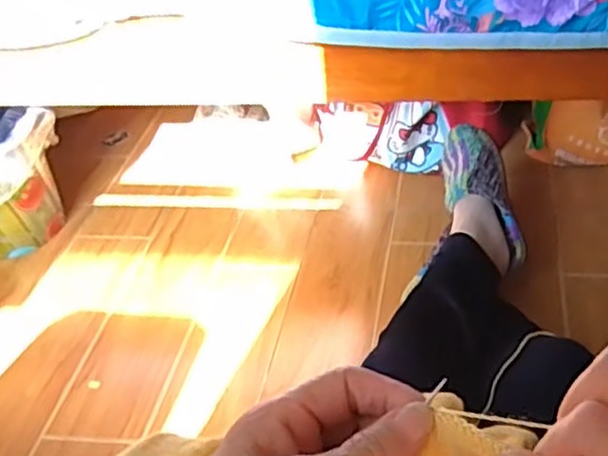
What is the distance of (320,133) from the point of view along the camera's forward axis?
1.509 m

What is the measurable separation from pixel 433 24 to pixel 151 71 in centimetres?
63.7

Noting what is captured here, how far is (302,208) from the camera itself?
4.630ft

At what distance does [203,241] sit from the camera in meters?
1.400

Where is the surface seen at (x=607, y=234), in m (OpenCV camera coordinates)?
(0.557, 0.013, 1.225)

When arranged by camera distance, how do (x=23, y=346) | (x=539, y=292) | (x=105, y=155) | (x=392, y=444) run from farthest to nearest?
(x=105, y=155) > (x=23, y=346) > (x=539, y=292) > (x=392, y=444)

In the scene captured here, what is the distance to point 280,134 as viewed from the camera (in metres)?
1.556

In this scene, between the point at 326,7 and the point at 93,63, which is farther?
the point at 93,63

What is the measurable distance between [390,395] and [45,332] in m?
1.093

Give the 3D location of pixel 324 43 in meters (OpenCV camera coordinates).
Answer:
(0.033, -0.277, 1.051)

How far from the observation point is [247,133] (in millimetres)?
1579

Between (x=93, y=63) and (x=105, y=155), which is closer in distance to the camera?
(x=93, y=63)

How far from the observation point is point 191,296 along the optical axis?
1269 mm

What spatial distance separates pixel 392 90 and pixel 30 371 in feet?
2.396

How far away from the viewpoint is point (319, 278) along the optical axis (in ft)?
4.114

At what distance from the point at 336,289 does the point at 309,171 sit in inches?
14.47

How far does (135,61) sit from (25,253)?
422 millimetres

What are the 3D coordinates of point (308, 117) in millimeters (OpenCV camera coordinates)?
(15, -243, 1546)

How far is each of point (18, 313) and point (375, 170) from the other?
2.314 feet

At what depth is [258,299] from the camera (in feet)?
4.053

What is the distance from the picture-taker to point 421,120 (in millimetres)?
1333

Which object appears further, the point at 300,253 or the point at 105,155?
the point at 105,155

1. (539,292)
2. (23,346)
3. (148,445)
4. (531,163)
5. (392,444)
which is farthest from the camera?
(531,163)
